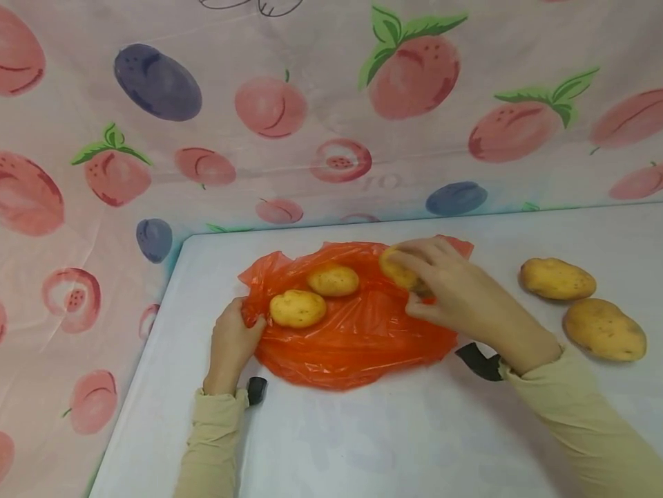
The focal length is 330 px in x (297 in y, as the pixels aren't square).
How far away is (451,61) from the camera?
15.86 inches

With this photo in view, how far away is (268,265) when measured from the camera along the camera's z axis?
0.550m

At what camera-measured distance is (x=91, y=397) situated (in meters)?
0.433

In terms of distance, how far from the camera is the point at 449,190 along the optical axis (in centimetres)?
60.6

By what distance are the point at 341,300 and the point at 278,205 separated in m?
0.228

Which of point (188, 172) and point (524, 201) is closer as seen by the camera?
point (188, 172)

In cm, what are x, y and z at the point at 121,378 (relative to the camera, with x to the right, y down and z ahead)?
(-34.1, 23.3, 50.4)

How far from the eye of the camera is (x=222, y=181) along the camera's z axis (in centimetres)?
56.4

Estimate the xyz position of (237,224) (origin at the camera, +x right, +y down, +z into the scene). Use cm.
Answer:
(-20.1, -5.7, 68.5)

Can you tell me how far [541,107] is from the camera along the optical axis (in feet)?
1.513

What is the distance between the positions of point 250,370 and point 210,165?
0.372 m

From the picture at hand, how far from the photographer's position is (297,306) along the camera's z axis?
518 mm

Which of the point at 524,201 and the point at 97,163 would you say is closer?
the point at 97,163

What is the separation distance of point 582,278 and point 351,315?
331mm

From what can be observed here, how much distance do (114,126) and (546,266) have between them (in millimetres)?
678

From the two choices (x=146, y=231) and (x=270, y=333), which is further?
(x=146, y=231)

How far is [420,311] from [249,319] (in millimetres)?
274

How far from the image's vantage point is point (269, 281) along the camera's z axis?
0.536m

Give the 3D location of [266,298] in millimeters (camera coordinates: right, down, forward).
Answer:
(-108, 91, 535)

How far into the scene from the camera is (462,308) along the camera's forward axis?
0.342 m

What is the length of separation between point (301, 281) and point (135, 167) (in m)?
0.354
